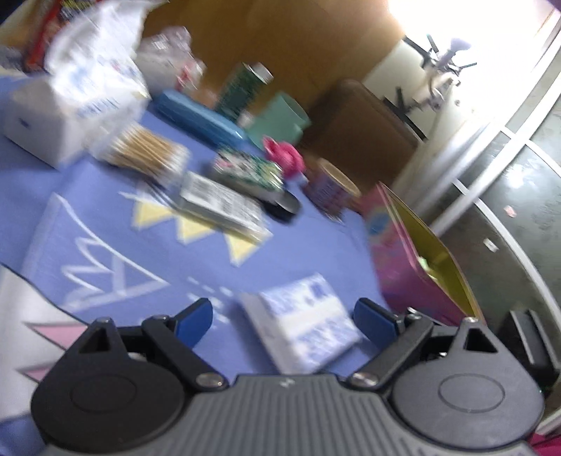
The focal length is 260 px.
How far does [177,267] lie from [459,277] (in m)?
0.63

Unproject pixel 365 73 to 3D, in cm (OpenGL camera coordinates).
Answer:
(18.0, 38.3, -49.0)

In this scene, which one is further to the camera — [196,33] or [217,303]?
[196,33]

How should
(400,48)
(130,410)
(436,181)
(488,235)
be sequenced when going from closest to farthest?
(130,410), (400,48), (488,235), (436,181)

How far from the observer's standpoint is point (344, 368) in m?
0.20

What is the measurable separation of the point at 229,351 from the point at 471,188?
2.632ft

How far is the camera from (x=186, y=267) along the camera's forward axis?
17.1cm

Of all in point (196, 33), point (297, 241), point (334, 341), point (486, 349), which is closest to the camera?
point (486, 349)

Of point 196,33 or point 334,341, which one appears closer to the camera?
point 334,341

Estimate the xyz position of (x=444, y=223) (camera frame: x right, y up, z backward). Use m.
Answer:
(0.481, 0.054, -0.693)

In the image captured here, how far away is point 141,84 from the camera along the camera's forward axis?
212 mm

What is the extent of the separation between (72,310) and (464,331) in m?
0.18

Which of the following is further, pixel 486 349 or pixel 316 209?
pixel 316 209

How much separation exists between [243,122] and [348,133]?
0.25m

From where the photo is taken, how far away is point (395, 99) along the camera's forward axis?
55.9cm

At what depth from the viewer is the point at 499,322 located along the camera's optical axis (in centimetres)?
50.0

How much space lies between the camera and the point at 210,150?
1.036ft

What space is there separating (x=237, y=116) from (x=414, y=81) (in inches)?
19.26

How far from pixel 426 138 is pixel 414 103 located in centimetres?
15.6

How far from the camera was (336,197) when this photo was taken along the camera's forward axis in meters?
0.40

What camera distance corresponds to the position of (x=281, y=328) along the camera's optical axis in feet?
0.56

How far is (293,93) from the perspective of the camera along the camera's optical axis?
1.634ft

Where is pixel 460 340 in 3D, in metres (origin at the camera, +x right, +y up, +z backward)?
(0.059, -0.034, -0.070)
